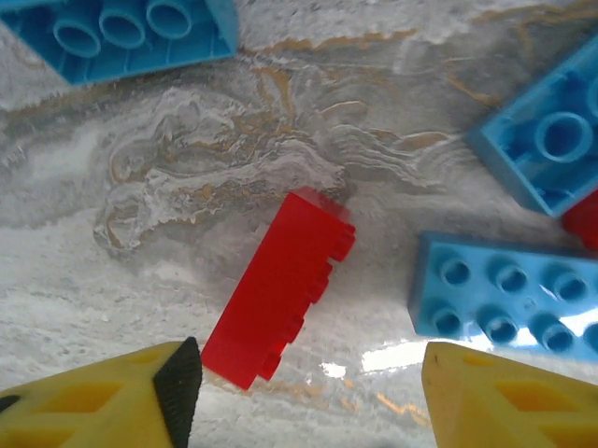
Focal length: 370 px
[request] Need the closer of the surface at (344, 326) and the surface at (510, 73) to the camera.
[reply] surface at (510, 73)
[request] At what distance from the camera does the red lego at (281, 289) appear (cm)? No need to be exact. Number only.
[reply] 11
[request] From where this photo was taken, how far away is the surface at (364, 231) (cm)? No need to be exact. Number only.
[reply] 13
